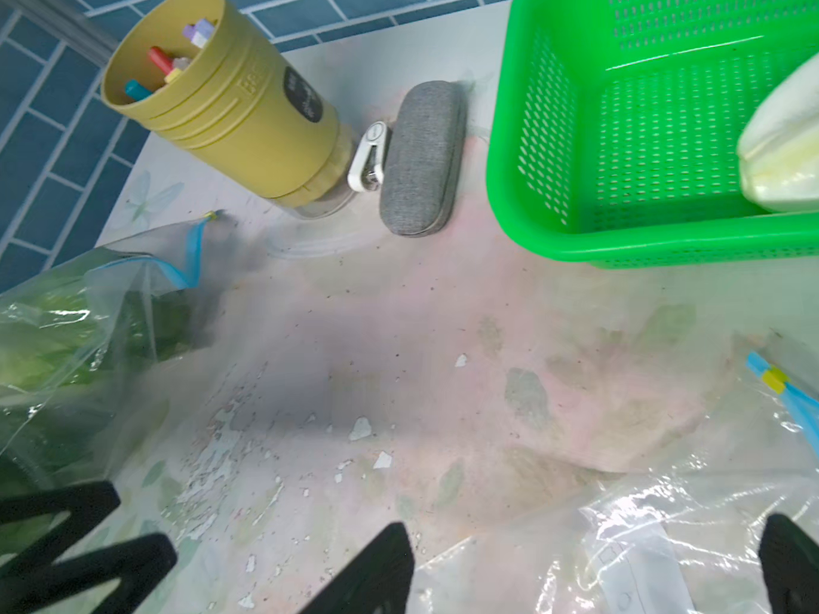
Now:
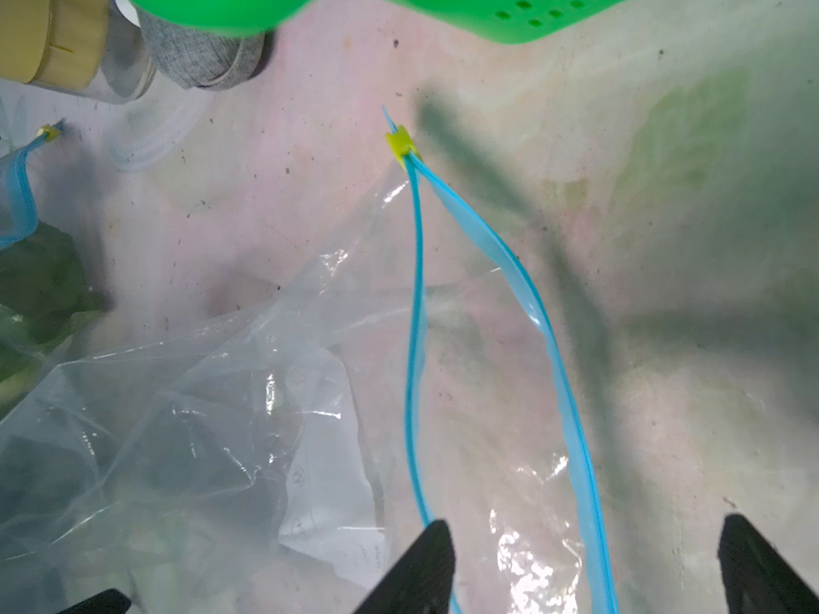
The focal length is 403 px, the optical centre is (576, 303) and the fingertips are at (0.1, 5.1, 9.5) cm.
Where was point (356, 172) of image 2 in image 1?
[483, 301]
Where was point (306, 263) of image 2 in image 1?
[428, 343]
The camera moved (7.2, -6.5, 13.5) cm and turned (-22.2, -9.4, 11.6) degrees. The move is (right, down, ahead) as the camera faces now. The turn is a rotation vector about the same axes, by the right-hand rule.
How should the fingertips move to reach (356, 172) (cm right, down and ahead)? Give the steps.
Match in image 1: (483, 301)
Lens distortion: small
With the camera's turn undone = (483, 301) rotated by (22.2, 9.4, -11.6) degrees = (532, 153)
Shift in x = 532 - 356 = 176 px
Pixels from centre = 532 - 576 = -44 px
Depth = (focal length * move right - pixels from centre * move ahead) / shift = (403 * 7.2 - (-44) * 13.5) / 176 = (2901.6 - (-594)) / 176 = 3495.6 / 176 = 19.9 cm
Right of the camera ~ -11.0 cm
Down from the camera ~ -6.1 cm
From the fingertips = (right, down, depth) - fingertips = (-11.0, -6.1, 19.9) - (0.1, 5.1, 9.5) = (-11.1, -11.2, 10.4) cm
Between the fingers? no
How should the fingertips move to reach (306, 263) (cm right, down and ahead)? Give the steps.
Match in image 1: (428, 343)
Lens distortion: small
With the camera's turn undone = (428, 343) rotated by (22.2, 9.4, -11.6) degrees = (492, 208)
Shift in x = 492 - 306 = 186 px
Pixels from centre = 492 - 576 = -84 px
Depth = (focal length * move right - pixels from centre * move ahead) / shift = (403 * 7.2 - (-84) * 13.5) / 186 = (2901.6 - (-1134)) / 186 = 4035.6 / 186 = 21.7 cm
Right of the camera ~ -14.6 cm
Down from the camera ~ -2.0 cm
From the fingertips = (right, down, depth) - fingertips = (-14.6, -2.0, 21.7) - (0.1, 5.1, 9.5) = (-14.7, -7.1, 12.2) cm
Between the fingers? no
